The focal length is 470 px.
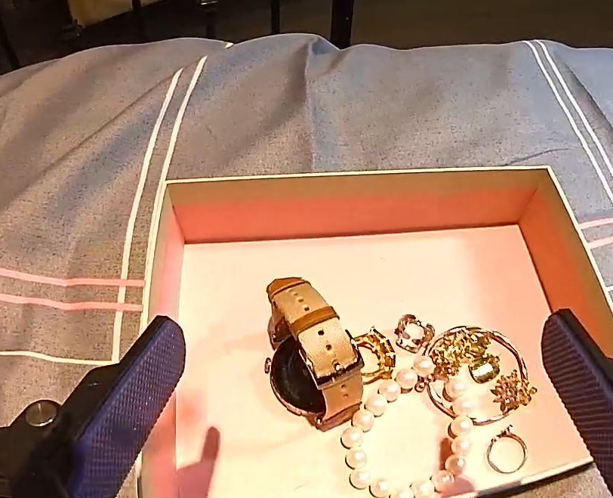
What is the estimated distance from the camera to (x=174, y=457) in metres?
0.185

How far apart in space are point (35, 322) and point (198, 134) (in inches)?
6.08

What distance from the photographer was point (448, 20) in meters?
1.335

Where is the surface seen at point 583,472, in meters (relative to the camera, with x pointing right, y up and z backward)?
(0.124, -0.112, -0.173)

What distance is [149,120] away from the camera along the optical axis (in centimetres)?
27.8

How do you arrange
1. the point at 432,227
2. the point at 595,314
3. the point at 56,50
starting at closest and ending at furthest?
the point at 595,314 < the point at 432,227 < the point at 56,50

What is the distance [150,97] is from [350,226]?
0.156m

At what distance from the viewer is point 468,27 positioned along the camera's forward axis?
4.334 ft

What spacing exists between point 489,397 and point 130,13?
115.0cm

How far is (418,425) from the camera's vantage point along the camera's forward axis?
0.642 feet

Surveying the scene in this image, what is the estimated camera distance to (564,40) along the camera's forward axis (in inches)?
51.44

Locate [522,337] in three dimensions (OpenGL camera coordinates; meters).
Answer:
(0.108, -0.048, -0.216)

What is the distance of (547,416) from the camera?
0.193m

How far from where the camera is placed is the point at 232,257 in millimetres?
242

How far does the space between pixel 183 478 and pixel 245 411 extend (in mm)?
43

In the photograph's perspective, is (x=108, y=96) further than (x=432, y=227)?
Yes

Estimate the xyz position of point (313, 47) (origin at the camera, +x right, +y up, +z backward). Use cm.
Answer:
(0.3, 16.5, -35.7)

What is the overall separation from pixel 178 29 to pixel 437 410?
46.81 inches

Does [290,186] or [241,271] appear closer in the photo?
[290,186]

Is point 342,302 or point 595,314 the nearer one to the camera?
point 595,314

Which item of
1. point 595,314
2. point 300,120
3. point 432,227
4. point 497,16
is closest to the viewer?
point 595,314

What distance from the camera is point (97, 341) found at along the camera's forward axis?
0.213 meters

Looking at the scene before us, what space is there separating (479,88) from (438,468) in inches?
10.44
